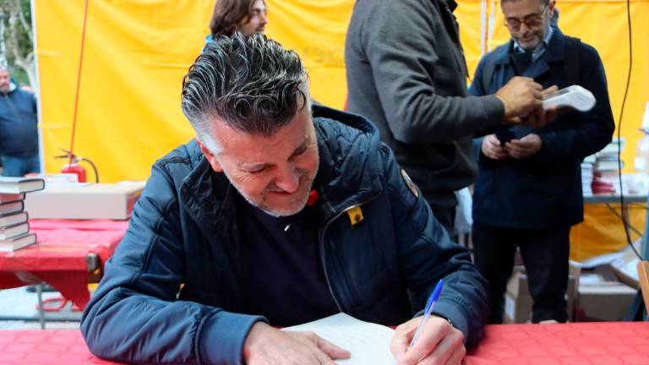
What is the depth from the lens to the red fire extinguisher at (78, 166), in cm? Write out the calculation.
Opposite edges: (54, 157), (99, 175)
Real span across the view ≈ 25.6 cm
Apparent span = sqrt((99 - 54)^2 + (175 - 157)^2) = 48 px
Focal length ≈ 540 px
Distance = focal length * real span / apparent span = 540 * 25.6 / 48 = 288.0 cm
